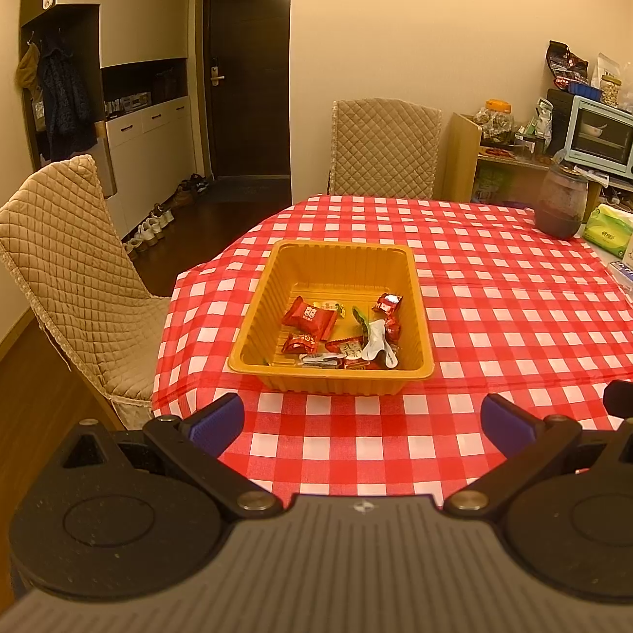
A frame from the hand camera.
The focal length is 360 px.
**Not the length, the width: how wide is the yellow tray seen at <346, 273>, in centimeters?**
21.4

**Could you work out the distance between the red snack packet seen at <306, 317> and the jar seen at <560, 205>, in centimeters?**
65.5

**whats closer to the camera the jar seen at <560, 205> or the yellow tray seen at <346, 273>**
yellow tray

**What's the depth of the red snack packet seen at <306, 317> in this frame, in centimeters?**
48.0

